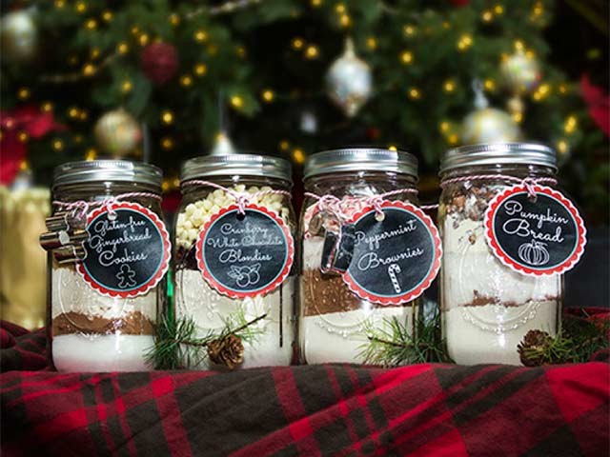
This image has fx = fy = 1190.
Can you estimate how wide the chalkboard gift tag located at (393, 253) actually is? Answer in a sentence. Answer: To grasp the chalkboard gift tag located at (393, 253), the gripper must open about 8.0 cm.
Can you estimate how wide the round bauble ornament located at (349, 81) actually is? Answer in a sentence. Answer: To grasp the round bauble ornament located at (349, 81), the gripper must open about 6.9 cm.
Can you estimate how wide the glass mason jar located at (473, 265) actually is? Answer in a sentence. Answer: To grasp the glass mason jar located at (473, 265), the gripper must open about 9.0 cm.
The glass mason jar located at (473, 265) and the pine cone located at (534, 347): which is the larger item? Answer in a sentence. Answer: Of the two objects, the glass mason jar located at (473, 265) and the pine cone located at (534, 347), the larger is the glass mason jar.
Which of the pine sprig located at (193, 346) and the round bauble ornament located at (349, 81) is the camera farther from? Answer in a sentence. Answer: Comparing the pine sprig located at (193, 346) with the round bauble ornament located at (349, 81), the object at greater depth is the round bauble ornament.
